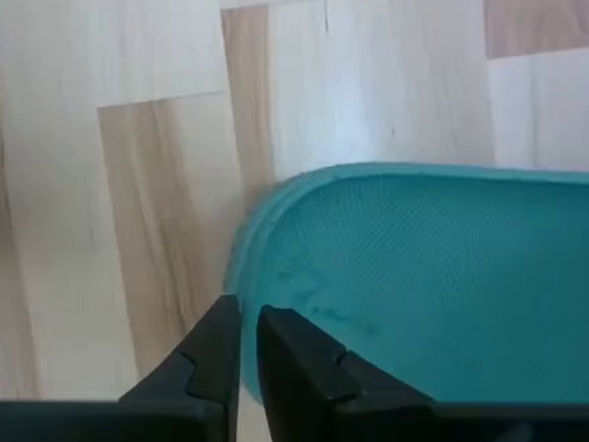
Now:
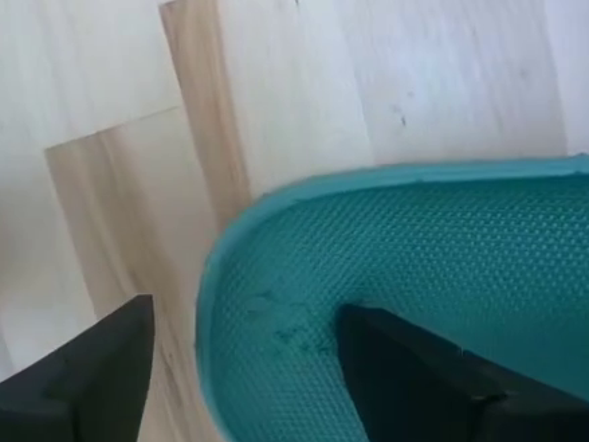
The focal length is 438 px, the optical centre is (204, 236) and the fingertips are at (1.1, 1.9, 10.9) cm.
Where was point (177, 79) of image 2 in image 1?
[227, 70]
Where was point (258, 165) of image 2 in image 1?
[282, 149]
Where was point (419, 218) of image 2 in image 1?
[417, 203]
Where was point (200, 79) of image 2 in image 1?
[245, 75]
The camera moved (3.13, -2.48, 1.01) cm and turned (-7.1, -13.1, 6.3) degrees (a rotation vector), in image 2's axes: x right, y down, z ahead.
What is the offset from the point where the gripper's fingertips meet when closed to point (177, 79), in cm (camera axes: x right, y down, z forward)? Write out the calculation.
Same point in image 1: (227, 70)
Lens distortion: small
Without the rotation = (227, 70) rotated by (7.1, 13.1, -6.3) degrees = (311, -10)
Disparity in x = 311 - 177 = 134 px
Pixels from centre = 311 - 204 = 107 px
Depth = (focal length * move right - pixels from centre * move ahead) / disparity = (438 * 3.13 - 107 * 1.01) / 134 = (1370.94 - 108.07) / 134 = 1262.87 / 134 = 9.4 cm
Right of the camera = (x - centre x) * depth / focal length = (177 - 204) * 9.4 / 438 = -0.6 cm
Down from the camera = (y - centre y) * depth / focal length = (79 - 236) * 9.4 / 438 = -3.4 cm
From the fingertips = (right, down, depth) - fingertips = (-0.6, -3.4, 9.4) - (1.1, 1.9, 10.9) = (-1.7, -5.3, -1.5) cm
Between the fingers? no
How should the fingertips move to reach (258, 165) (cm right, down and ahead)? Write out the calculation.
Same point in image 1: (282, 149)
Lens distortion: small
Without the rotation = (282, 149) rotated by (7.1, 13.1, -6.3) degrees = (382, 67)
Disparity in x = 382 - 258 = 124 px
Pixels from centre = 382 - 204 = 178 px
Depth = (focal length * move right - pixels from centre * move ahead) / disparity = (438 * 3.13 - 178 * 1.01) / 124 = (1370.94 - 179.78) / 124 = 1191.16 / 124 = 9.6 cm
Right of the camera = (x - centre x) * depth / focal length = (258 - 204) * 9.6 / 438 = 1.2 cm
Down from the camera = (y - centre y) * depth / focal length = (165 - 236) * 9.6 / 438 = -1.6 cm
From the fingertips = (right, down, depth) - fingertips = (1.2, -1.6, 9.6) - (1.1, 1.9, 10.9) = (0.1, -3.5, -1.3) cm
Between the fingers? no
